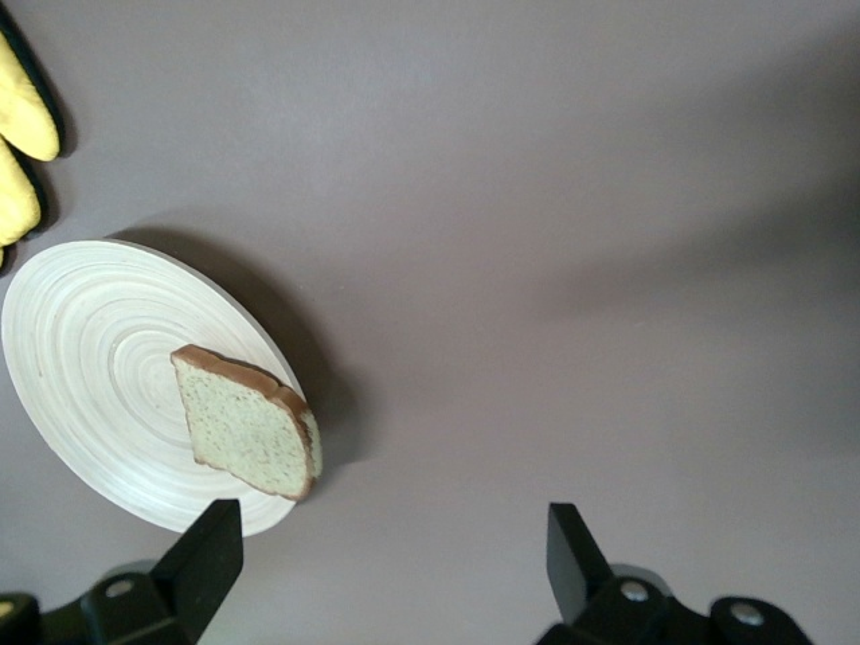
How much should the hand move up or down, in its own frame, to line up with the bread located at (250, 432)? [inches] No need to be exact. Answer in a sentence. For the arm to point straight at the bread located at (250, 432), its up/down shift in gripper coordinates is 2 inches down.
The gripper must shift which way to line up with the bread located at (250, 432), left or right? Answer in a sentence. Measured against the claw, the bread located at (250, 432) lies left.
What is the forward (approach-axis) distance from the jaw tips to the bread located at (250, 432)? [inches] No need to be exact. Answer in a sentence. Depth-wise, along the approach, the bread located at (250, 432) lies in front of the fingers by 10 inches.
